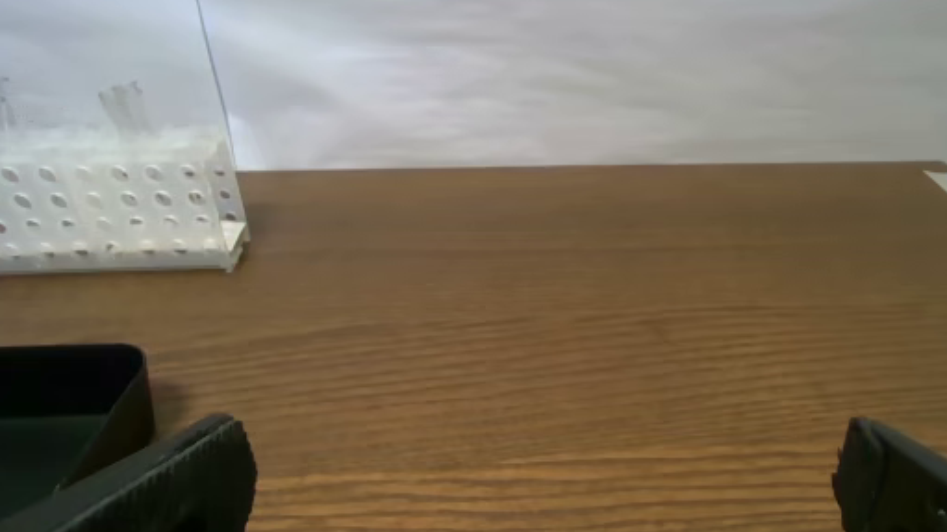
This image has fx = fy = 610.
Q1. How far past the fingertips, in the pointing direction, is the black tray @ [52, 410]?
A1. 7 inches

Q2. Relative to the gripper, how far over to the left or right is the black tray?
A2. Left 10 inches

